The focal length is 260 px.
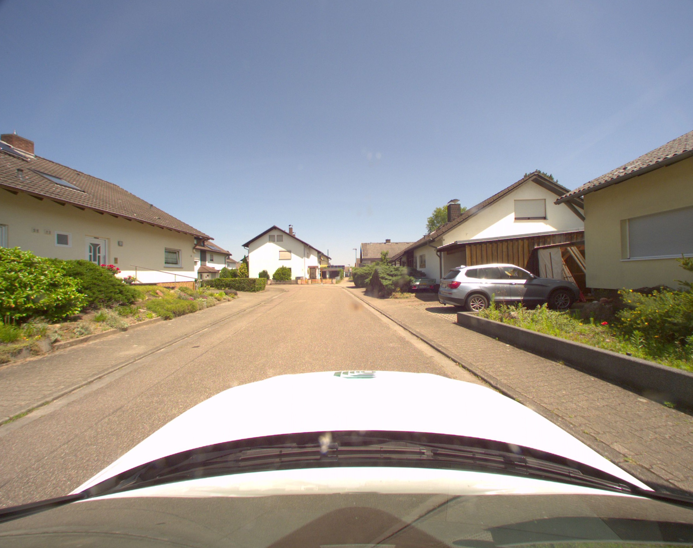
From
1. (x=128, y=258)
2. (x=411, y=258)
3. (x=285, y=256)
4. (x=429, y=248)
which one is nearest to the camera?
(x=128, y=258)

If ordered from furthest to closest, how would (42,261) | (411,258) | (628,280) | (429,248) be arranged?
(411,258), (429,248), (628,280), (42,261)

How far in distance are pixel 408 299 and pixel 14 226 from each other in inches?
613

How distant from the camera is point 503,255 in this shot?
12.1 metres

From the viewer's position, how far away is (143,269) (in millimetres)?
13570

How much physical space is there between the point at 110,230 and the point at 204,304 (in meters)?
5.20

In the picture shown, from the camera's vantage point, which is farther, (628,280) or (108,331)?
(628,280)

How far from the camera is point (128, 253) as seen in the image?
1265 cm

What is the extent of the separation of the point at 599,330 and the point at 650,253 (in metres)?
4.01

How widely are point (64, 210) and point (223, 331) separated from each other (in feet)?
28.4

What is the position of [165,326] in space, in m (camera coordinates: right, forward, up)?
(-5.79, 8.06, -1.67)

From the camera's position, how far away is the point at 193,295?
13261 mm

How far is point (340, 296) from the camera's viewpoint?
17537 millimetres

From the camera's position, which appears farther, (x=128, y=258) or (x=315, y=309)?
(x=128, y=258)

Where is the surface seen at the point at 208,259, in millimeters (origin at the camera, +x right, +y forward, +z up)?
(-27826, 50345, 2573)

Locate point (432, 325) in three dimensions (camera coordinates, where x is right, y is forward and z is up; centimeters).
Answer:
(228, 729, -147)

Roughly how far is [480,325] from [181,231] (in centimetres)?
1600

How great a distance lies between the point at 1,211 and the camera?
321 inches

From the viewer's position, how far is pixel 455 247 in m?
13.3

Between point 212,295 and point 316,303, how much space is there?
6.11 m

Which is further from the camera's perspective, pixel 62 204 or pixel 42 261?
pixel 62 204

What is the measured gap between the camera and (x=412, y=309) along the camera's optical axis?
33.8 feet

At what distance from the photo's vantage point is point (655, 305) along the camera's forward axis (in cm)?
423
